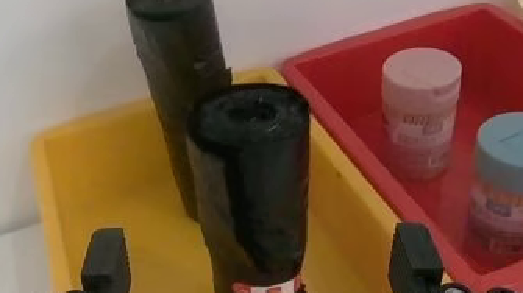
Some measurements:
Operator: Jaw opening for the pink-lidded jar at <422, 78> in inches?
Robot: approx. 1.8in
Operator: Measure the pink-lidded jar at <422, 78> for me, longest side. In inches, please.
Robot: approx. 3.5in
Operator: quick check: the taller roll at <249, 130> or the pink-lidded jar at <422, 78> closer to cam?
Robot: the taller roll
